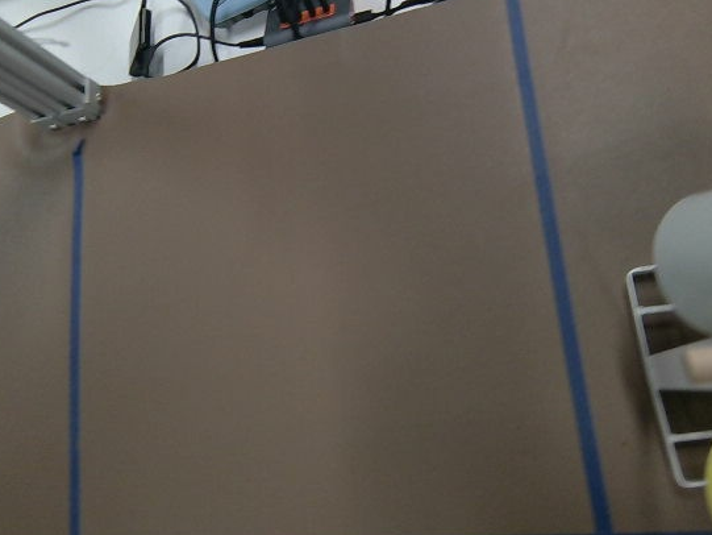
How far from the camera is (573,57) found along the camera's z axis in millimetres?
440

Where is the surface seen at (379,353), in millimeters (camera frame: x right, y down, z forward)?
(17, 62, 439)

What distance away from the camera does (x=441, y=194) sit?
0.449 meters

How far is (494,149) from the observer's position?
1.456 ft

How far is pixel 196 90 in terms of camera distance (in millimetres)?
531

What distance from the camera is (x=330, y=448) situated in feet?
1.431

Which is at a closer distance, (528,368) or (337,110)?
(528,368)

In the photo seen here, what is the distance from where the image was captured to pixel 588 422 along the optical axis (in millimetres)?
392

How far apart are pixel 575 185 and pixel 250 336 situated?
0.262 m

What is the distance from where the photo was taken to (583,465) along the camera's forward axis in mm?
388

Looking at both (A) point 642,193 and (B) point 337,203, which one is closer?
(A) point 642,193

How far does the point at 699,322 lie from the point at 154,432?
0.385 metres

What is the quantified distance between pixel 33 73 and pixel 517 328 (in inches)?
16.69

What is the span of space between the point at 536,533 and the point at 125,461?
0.310 metres

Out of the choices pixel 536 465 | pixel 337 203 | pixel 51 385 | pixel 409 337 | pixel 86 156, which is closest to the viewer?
pixel 536 465

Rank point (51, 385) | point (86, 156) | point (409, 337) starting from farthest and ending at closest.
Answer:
point (86, 156) → point (51, 385) → point (409, 337)

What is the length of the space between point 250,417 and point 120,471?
0.120 metres

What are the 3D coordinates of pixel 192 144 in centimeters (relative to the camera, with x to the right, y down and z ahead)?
(-14.1, -10.7, 52.1)

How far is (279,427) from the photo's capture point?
0.450m

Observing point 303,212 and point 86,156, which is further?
point 86,156

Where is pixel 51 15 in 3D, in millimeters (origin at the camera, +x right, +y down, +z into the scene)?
(-384, -319, 750)

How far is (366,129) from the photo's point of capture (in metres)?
0.477

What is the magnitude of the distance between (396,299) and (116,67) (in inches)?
18.75
